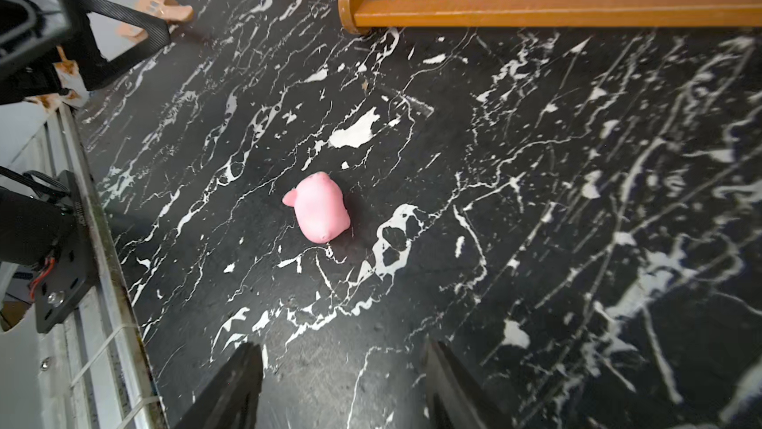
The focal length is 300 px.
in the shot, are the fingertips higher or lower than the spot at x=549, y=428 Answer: higher
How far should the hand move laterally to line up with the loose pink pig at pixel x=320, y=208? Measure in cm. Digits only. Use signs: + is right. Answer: -1.5
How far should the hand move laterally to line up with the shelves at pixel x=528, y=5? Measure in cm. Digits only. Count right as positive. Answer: 10.5
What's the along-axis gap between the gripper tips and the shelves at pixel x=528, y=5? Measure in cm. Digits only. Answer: 13.3
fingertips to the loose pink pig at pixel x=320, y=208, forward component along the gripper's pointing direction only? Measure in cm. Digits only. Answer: 9.0
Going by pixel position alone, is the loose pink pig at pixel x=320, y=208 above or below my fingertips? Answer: above
